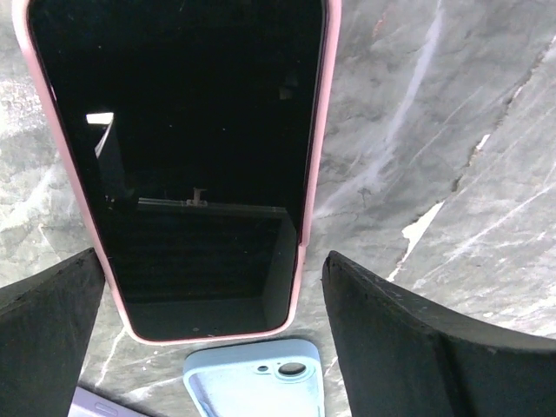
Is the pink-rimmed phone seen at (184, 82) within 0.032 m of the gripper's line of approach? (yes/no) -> no
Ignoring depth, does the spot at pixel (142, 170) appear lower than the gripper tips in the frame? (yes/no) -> no
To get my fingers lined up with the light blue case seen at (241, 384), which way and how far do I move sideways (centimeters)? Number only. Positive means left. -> -1.4
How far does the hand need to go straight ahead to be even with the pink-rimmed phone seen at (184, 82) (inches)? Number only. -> 0.4
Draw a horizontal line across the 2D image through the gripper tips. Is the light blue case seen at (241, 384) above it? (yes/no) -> no
